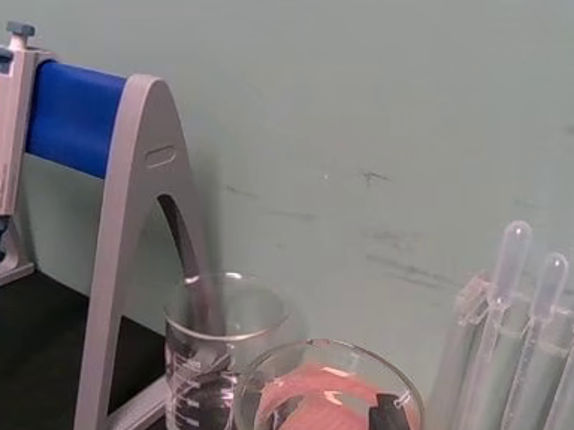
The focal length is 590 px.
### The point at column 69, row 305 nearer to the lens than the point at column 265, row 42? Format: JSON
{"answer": false}

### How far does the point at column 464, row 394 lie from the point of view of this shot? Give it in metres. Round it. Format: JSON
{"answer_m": 0.41}

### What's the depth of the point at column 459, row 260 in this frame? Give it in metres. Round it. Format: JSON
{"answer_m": 0.39}

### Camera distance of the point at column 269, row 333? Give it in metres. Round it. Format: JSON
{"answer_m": 0.40}

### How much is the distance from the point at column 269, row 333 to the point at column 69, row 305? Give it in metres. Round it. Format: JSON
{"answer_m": 0.31}

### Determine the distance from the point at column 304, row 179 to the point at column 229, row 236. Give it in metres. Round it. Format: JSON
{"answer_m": 0.10}

